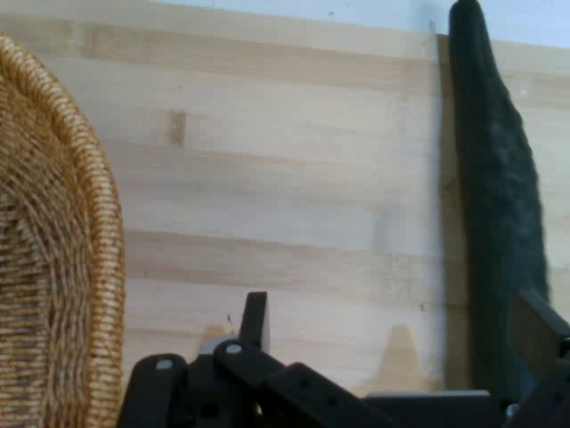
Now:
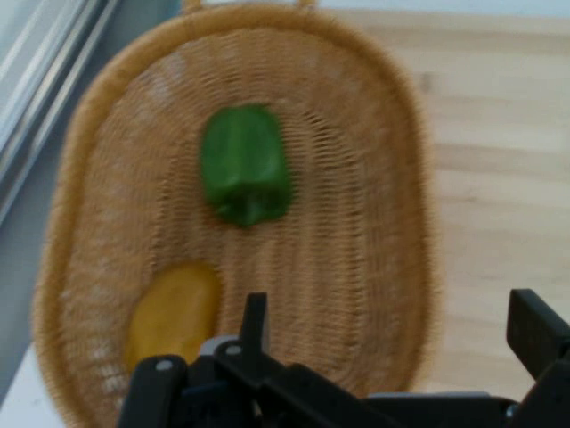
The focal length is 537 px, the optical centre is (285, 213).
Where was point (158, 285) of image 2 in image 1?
out of view
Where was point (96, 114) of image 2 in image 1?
out of view
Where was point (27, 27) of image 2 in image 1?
out of view
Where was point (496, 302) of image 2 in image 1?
out of view
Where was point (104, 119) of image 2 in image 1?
out of view
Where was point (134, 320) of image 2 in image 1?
out of view
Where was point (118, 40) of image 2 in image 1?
out of view
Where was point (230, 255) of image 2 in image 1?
out of view
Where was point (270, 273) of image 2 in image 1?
out of view
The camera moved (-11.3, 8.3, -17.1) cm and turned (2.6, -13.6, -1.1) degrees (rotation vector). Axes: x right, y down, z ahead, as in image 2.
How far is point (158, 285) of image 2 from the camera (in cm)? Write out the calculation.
Same point in image 1: out of view, so can't triangulate
Depth by eye ≈ 36.3 cm
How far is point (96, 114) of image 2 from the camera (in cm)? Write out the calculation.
Same point in image 1: out of view, so can't triangulate
Depth by eye ≈ 40.8 cm
